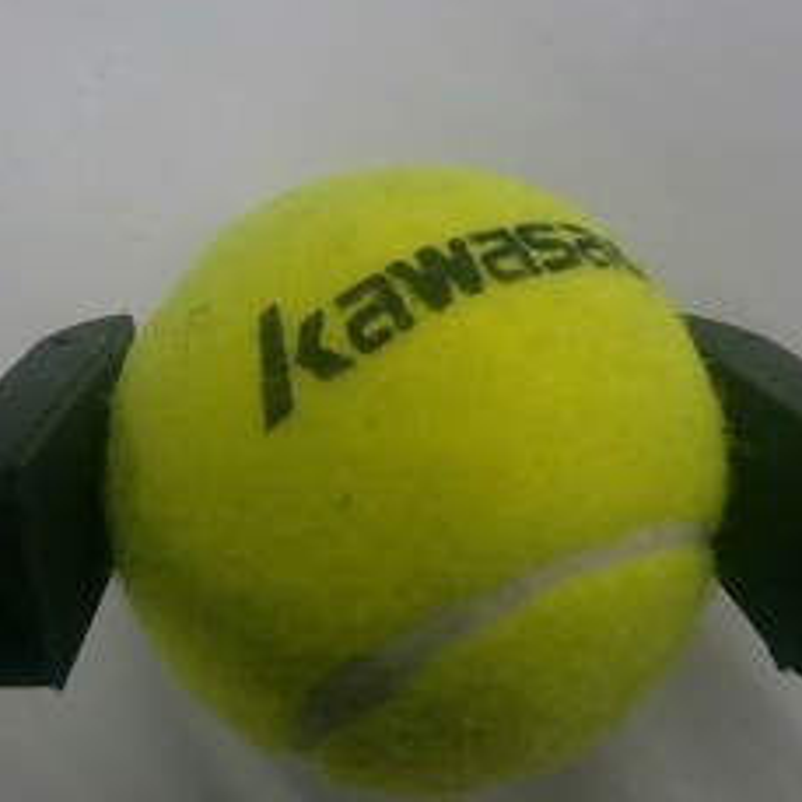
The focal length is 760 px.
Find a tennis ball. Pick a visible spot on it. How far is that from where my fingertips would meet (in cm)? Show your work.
Where the fingertips would meet: at (402, 425), depth: about 11.2 cm
Tennis ball: at (418, 450), depth: about 6.2 cm
Forward = object depth - fingertip depth = 6.2 - 11.2 = -5.0 cm
Right of the fingertips: about -0.3 cm
Down from the fingertips: about -0.1 cm
Total distance = sqrt(forward^2 + right^2 + down^2) = sqrt((-5.0)^2 + (-0.3)^2 + (-0.1)^2) = 5.0 cm
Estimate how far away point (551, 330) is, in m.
0.066
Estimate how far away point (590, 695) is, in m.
0.066
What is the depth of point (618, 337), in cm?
6.9
